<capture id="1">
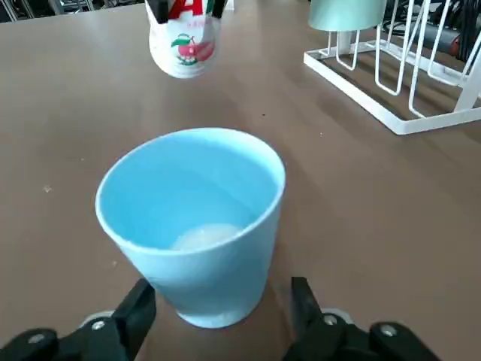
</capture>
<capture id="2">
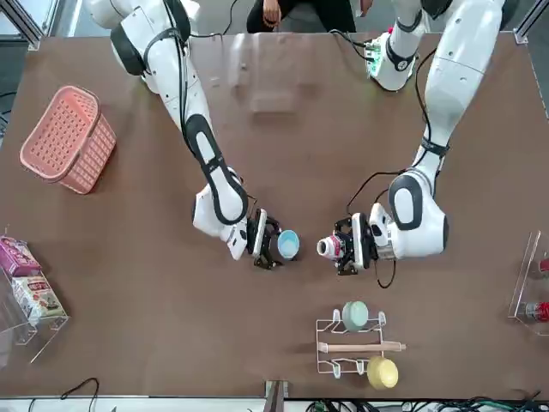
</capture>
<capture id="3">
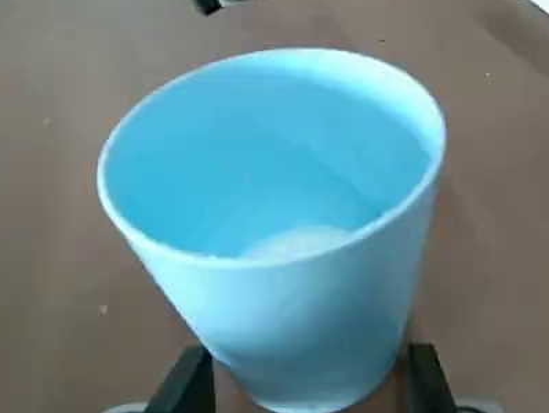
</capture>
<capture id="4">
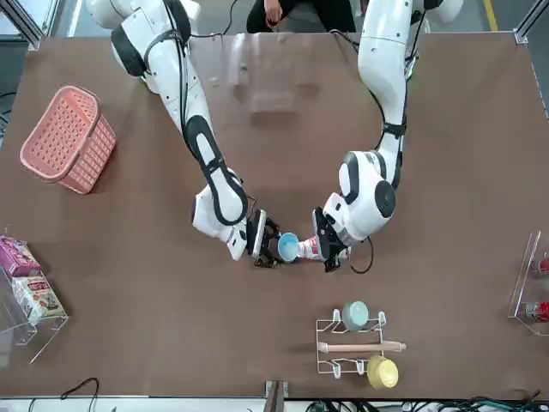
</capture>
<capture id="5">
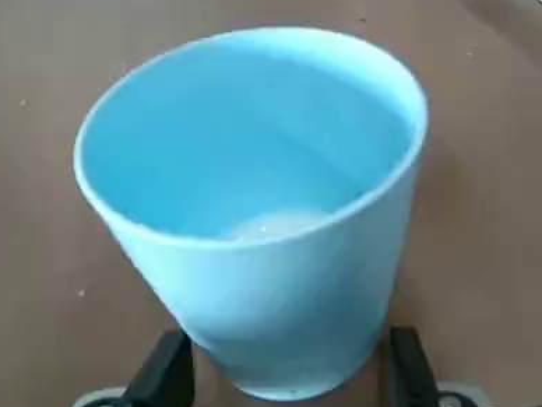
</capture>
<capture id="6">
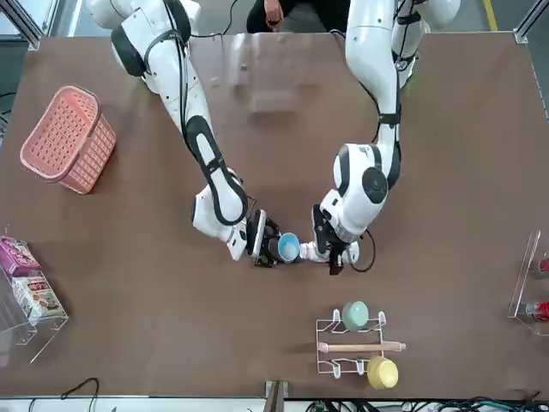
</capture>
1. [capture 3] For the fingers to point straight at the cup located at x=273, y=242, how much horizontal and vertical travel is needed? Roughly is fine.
Aligning the claw with the cup located at x=273, y=242 in the tool frame takes 0.01 m to the left and 0.03 m up.
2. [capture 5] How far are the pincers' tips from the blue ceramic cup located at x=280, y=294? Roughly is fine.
The straight-line distance between the gripper tips and the blue ceramic cup located at x=280, y=294 is 0.06 m.
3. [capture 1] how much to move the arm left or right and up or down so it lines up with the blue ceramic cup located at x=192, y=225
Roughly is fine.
Lining the jaws up with the blue ceramic cup located at x=192, y=225 requires a translation of 0.02 m to the left and 0.03 m up.
